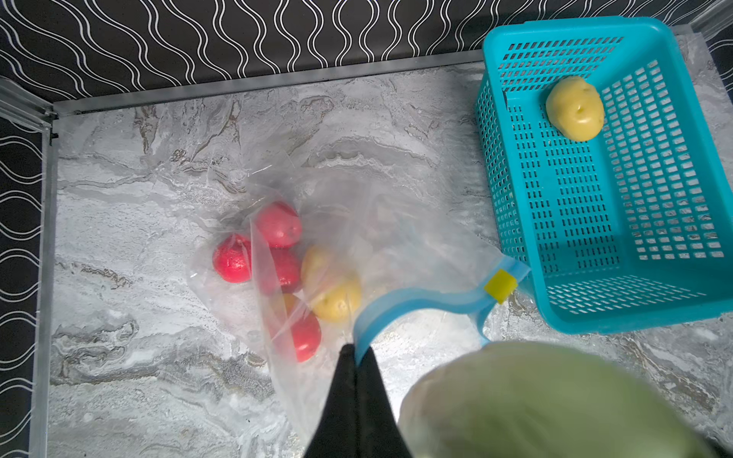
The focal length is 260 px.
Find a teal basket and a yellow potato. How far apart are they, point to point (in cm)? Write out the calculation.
Teal basket: pixel (614, 208), depth ≈ 40.1 cm
Yellow potato: pixel (573, 105), depth ≈ 37.7 cm
Offset across the image ≈ 16.5 cm
Depth offset = 40.1 - 37.7 = 2.4 cm
Straight-line distance = sqrt(offset across the image^2 + depth offset^2) = sqrt(16.5^2 + 2.4^2) = 16.7 cm
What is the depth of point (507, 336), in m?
0.362
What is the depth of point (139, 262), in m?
0.356
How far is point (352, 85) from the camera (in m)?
0.421
